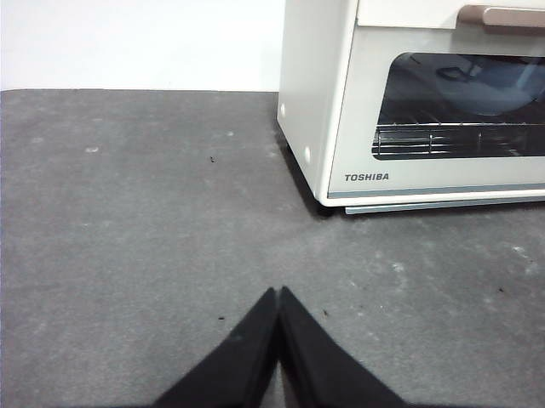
**Question:** I'd like the distance from the camera to point (192,316).
A) 26.7 cm
B) 42.3 cm
C) 16.9 cm
D) 66.9 cm
**Answer:** A

**Question:** Report the depth value at point (332,324).
A) 74.7 cm
B) 37.9 cm
C) 27.0 cm
D) 53.2 cm
**Answer:** C

**Question:** Roughly how far is point (473,253) from point (433,48) in the actual scene?
A) 109.0 cm
B) 18.1 cm
C) 59.9 cm
D) 33.0 cm
**Answer:** B

**Question:** Who is nearer to the camera, point (473,253) or point (163,376)?
A) point (163,376)
B) point (473,253)
**Answer:** A

**Question:** For my depth test, please say which of point (433,48) and point (167,190) is the farther object.
A) point (433,48)
B) point (167,190)
**Answer:** B

**Question:** Report the point-to-point distance between point (192,316) and point (167,190).
A) 17.4 cm
B) 34.4 cm
C) 67.9 cm
D) 8.8 cm
**Answer:** A

**Question:** Is the gap between the camera and point (68,307) smaller than 20 cm?
A) No
B) Yes
**Answer:** A

